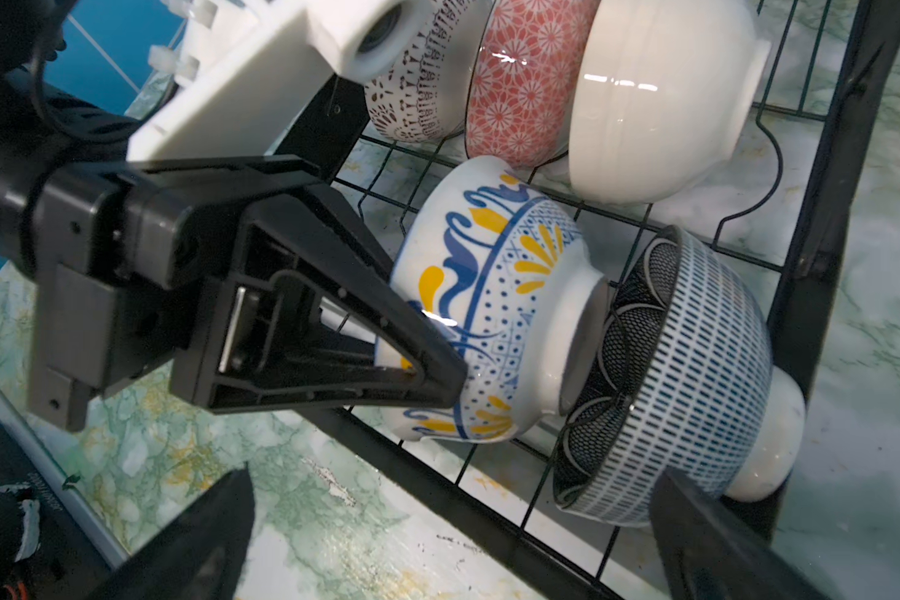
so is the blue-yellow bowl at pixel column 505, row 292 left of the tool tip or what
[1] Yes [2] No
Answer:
[2] No
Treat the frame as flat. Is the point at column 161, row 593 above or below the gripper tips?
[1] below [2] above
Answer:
[1] below
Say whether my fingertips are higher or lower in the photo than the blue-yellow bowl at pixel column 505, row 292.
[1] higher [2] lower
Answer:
[2] lower
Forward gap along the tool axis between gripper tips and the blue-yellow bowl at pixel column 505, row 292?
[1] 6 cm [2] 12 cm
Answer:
[1] 6 cm
